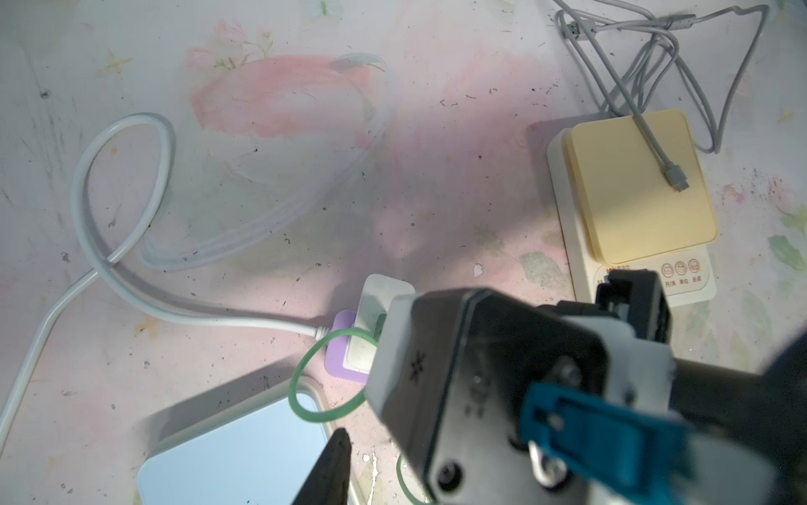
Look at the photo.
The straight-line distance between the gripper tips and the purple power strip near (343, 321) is 12.3cm.
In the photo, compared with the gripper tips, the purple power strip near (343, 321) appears higher.
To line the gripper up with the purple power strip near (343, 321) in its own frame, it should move 3.8cm left and 3.9cm down.
